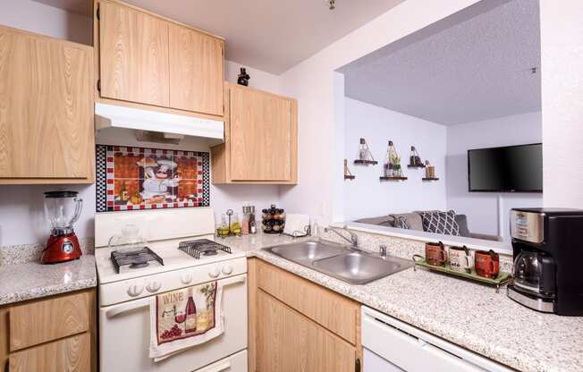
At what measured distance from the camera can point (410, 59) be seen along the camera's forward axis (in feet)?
7.37

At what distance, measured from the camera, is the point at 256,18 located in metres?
1.69

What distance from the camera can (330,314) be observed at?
118cm

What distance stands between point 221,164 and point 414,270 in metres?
1.47

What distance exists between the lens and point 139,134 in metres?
1.68

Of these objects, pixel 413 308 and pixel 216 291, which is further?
pixel 216 291

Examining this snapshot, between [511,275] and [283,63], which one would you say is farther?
[283,63]

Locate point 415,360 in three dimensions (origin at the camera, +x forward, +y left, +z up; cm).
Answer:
(85, -40, -57)

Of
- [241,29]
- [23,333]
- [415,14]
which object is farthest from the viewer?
[241,29]

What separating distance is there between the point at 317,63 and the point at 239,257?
1.61 metres

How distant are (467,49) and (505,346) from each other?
223 centimetres

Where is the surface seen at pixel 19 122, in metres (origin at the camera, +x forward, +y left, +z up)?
(1.26, 1.31, 0.30)

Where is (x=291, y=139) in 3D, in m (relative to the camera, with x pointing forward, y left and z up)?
(2.28, 0.00, 0.40)

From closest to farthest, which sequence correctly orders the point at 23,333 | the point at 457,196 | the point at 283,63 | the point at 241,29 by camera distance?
the point at 23,333 → the point at 241,29 → the point at 283,63 → the point at 457,196

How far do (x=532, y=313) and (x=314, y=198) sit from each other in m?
1.46

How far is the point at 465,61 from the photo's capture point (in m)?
2.28

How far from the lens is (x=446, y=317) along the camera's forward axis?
2.71 ft

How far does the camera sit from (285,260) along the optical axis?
4.87ft

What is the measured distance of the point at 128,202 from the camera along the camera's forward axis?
5.89ft

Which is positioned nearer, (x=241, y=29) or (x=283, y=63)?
(x=241, y=29)

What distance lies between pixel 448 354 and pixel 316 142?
1613mm

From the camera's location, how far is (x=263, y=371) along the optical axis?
1635mm

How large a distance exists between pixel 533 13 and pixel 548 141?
1.20 m
